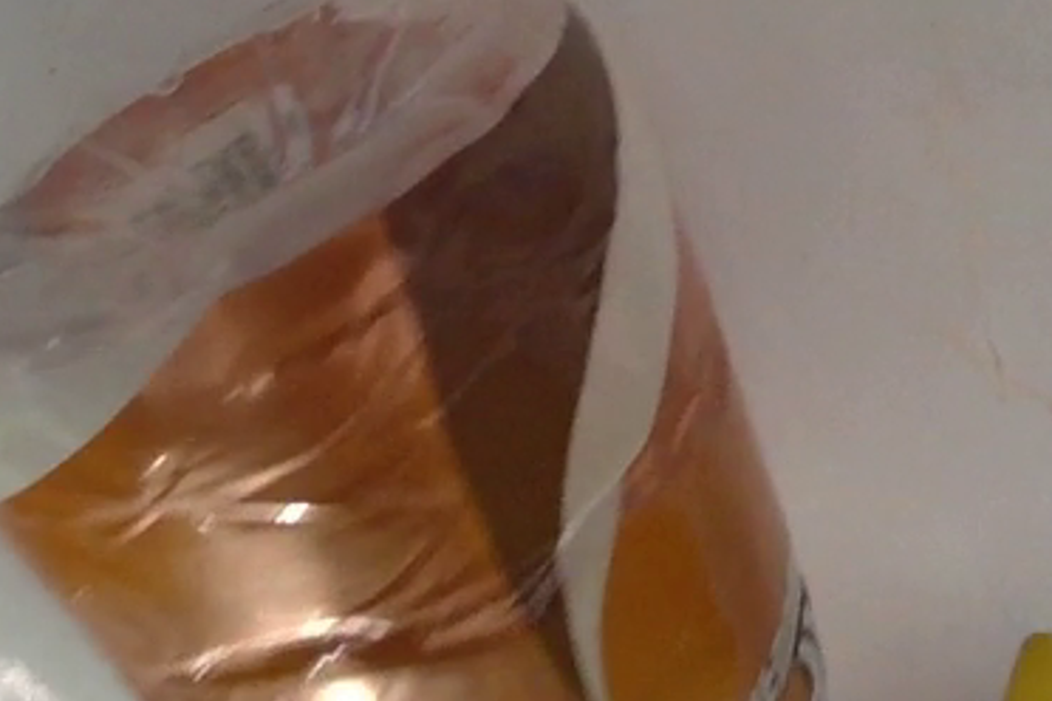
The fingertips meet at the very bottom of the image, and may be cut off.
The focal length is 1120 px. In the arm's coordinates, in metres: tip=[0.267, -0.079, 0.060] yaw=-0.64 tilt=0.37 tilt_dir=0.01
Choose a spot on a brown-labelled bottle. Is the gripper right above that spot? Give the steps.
Brown-labelled bottle: pixel (422, 535)
Where the gripper would land: (441, 694)
Offset right in the picture ≈ -0.004 m
Offset up in the picture ≈ 0.019 m
Picture right, in the arm's axes = (cos(yaw), sin(yaw)) = (cos(-0.64), sin(-0.64)) = (0.802, -0.597)
Picture up, in the arm's axes = (-sin(yaw), cos(yaw)) = (0.597, 0.802)
Move = offset right · picture right + offset up · picture up = -0.004 · (0.802, -0.597) + 0.019 · (0.597, 0.802) = (0.008, 0.018) m
Target = tip + move = (0.267, -0.079) + (0.008, 0.018) = (0.275, -0.061) m
Distance to move = √(0.008² + 0.018²) = 0.01970 m
Lined up (within 0.02 m)? 0.01970 < 0.02, so yes
